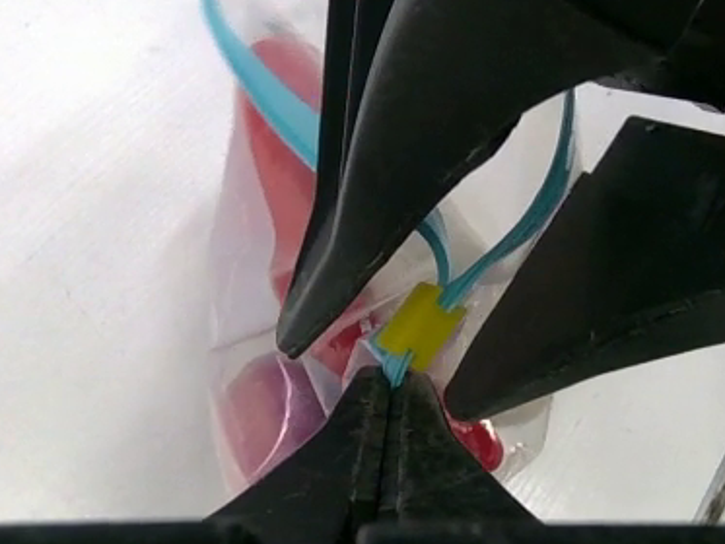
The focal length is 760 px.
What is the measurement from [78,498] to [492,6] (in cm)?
28.7

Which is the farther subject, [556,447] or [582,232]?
[556,447]

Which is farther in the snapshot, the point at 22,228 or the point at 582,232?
the point at 22,228

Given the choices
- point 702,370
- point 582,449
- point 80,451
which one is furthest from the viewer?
point 702,370

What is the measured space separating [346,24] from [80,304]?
226 millimetres

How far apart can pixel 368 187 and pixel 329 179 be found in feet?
0.115

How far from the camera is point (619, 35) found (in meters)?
0.068

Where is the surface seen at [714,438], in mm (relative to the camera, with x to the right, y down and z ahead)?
(180, 85, 372)

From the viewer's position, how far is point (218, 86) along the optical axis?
1.255 ft

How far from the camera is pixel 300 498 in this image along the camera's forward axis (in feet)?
0.271

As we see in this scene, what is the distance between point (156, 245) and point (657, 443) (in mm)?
257

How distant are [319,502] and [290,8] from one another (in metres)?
0.362

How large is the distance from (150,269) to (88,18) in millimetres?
132

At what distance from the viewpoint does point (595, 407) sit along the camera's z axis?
364mm

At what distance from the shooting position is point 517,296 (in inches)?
6.32

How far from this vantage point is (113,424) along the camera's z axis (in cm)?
31.7

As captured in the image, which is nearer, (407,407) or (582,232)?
(407,407)

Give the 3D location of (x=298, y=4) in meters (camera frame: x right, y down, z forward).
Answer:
(-0.033, -0.140, 0.406)

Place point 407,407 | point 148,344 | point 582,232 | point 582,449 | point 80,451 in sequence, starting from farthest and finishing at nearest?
point 582,449
point 148,344
point 80,451
point 582,232
point 407,407

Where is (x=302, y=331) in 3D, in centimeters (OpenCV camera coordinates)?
(-1.2, 1.2, 15.4)

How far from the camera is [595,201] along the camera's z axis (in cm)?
15.0

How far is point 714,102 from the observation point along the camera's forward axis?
0.400 ft

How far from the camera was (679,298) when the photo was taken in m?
0.118
